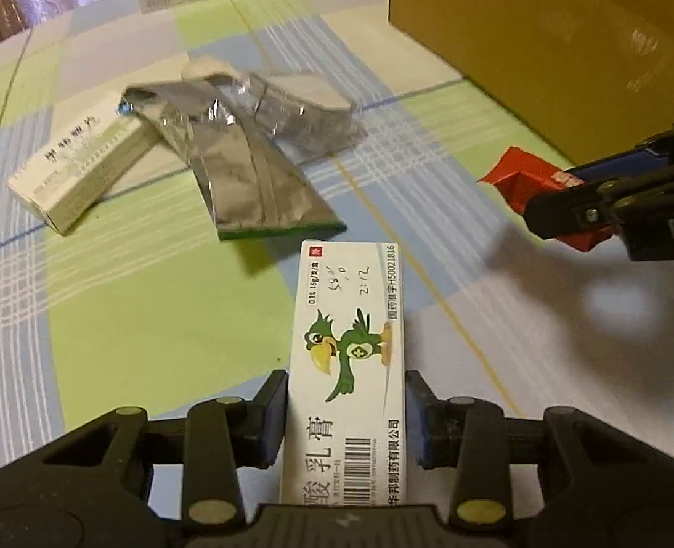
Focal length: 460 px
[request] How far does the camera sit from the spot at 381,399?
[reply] about 5.6 inches
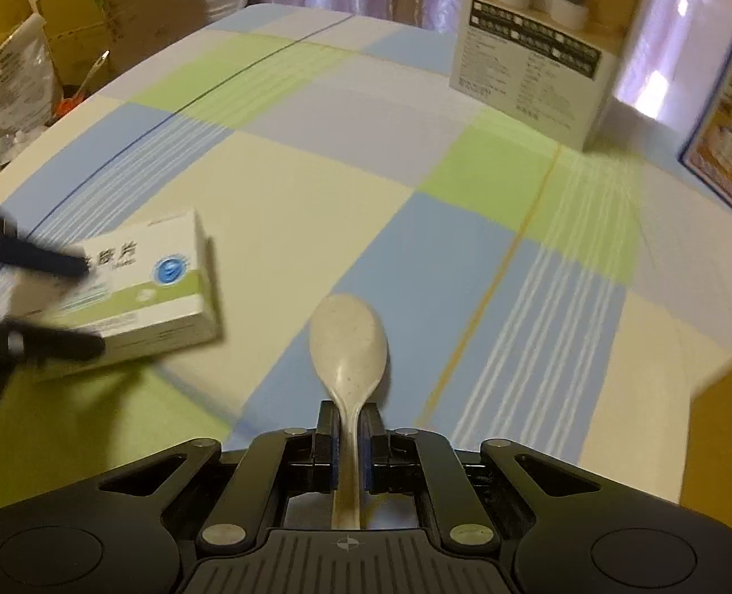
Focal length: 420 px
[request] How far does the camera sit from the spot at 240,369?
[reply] about 7.3 inches
